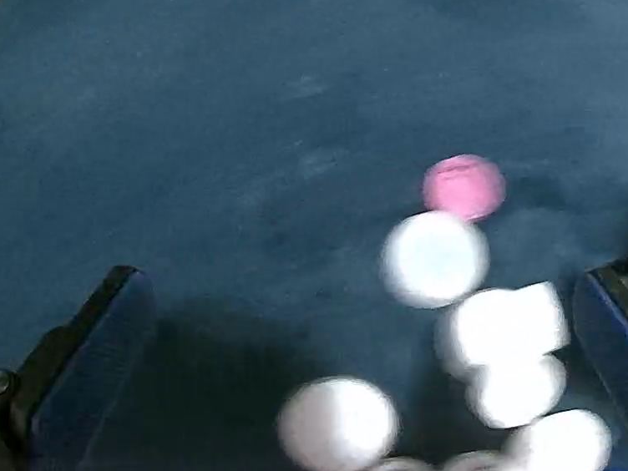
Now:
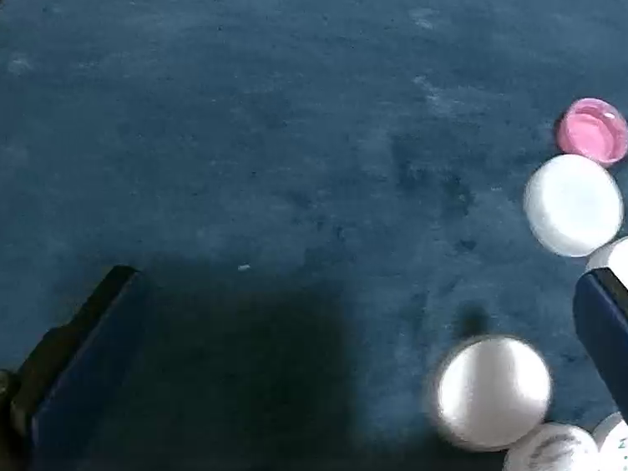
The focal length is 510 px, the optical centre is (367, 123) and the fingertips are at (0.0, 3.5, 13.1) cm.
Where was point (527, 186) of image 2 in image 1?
[384, 243]
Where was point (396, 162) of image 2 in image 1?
[264, 221]
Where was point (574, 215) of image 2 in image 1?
[427, 271]
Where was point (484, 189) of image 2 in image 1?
[343, 246]
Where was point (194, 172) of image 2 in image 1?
[94, 234]
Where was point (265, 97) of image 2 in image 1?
[157, 164]
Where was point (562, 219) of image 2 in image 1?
[414, 274]
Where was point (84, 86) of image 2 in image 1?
[14, 155]
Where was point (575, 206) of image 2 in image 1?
[430, 262]
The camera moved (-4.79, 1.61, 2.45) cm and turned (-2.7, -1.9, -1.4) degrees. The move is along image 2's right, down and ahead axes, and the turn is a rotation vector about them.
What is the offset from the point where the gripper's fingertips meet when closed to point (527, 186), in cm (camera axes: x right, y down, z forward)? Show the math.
Same point in image 1: (384, 243)
Lens distortion: small
With the camera's turn undone = (384, 243) rotated by (2.7, 1.9, 1.4) degrees = (398, 219)
Disparity in x = 398 - 527 = -129 px
Pixels from centre = 398 - 367 = 31 px
Depth = (focal length * move right - pixels from centre * move ahead) / disparity = (510 * (-4.79) - 31 * 2.45) / (-129) = (-2442.9 - 75.95) / (-129) = -2518.85 / (-129) = 19.5 cm
Right of the camera ~ 6.4 cm
Down from the camera ~ 2.5 cm
From the fingertips = (right, down, depth) - fingertips = (6.4, 2.5, 19.5) - (0.0, 3.5, 13.1) = (6.4, -1.0, 6.4) cm
Between the fingers? no
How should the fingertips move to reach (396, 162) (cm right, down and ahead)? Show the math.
Same point in image 1: (264, 221)
Lens distortion: small
With the camera's turn undone = (264, 221) rotated by (2.7, 1.9, 1.4) degrees = (280, 193)
Disparity in x = 280 - 396 = -116 px
Pixels from centre = 280 - 367 = -87 px
Depth = (focal length * move right - pixels from centre * move ahead) / disparity = (510 * (-4.79) - (-87) * 2.45) / (-116) = (-2442.9 - (-213.15)) / (-116) = -2229.75 / (-116) = 19.2 cm
Right of the camera = (x - centre x) * depth / focal length = (396 - 367) * 19.2 / 510 = 1.1 cm
Down from the camera = (y - centre y) * depth / focal length = (162 - 123) * 19.2 / 510 = 1.5 cm
From the fingertips = (right, down, depth) - fingertips = (1.1, 1.5, 19.2) - (0.0, 3.5, 13.1) = (1.1, -2.0, 6.1) cm
Between the fingers? no
